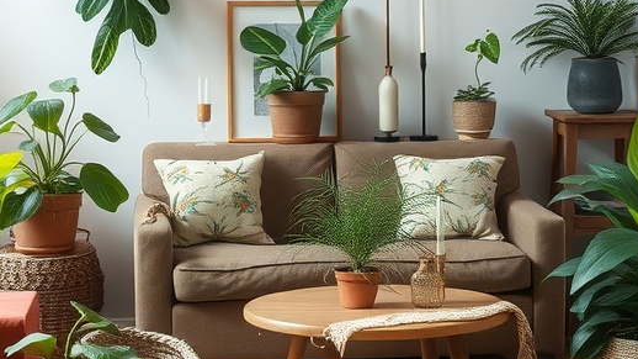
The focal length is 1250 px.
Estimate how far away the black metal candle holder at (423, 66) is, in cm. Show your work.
Edges: (424, 51), (423, 142)
Actual span ≈ 37.2 cm
Span in the image = √((424 − 423)² + (142 − 51)²) = 91 px
Distance from the camera = focal length × actual span ÷ span in the image = 1250 × 37.2 ÷ 91 = 511.0 cm
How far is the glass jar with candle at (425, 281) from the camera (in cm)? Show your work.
Edges: (428, 253), (428, 308)
Actual span ≈ 16.6 cm
Span in the image = 308 − 253 = 55 px
Distance from the camera = focal length × actual span ÷ span in the image = 1250 × 16.6 ÷ 55 = 377.3 cm
